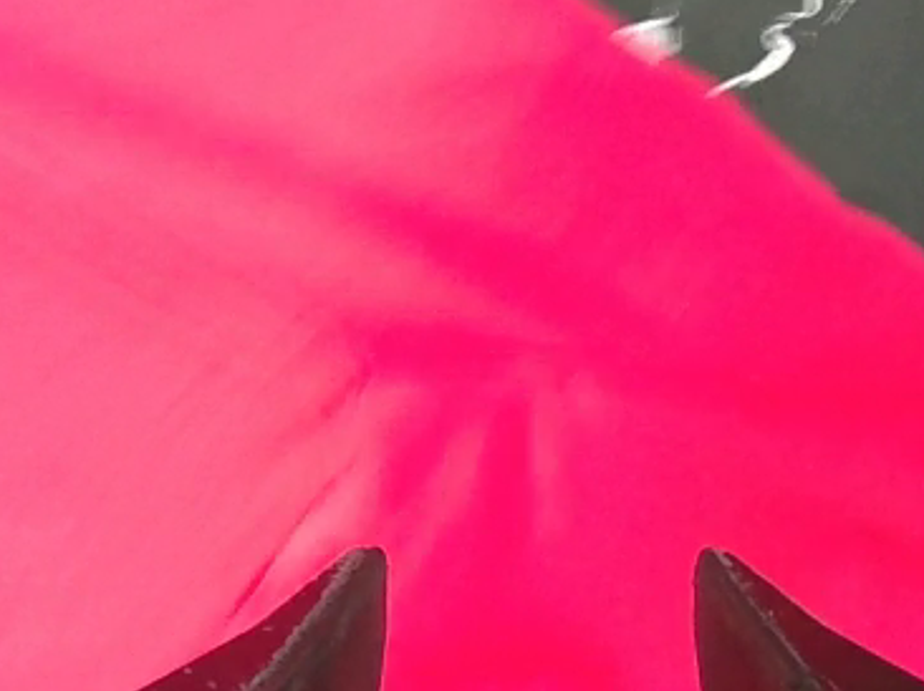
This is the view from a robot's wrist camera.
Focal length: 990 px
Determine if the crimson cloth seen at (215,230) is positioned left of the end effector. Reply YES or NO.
YES.
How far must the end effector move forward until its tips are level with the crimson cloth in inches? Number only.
3.0
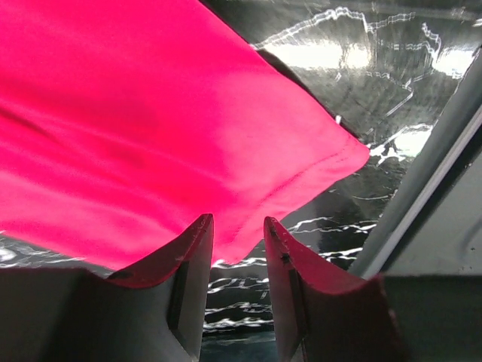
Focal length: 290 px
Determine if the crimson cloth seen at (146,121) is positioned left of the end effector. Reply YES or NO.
YES.
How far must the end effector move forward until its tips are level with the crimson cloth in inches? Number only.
1.8
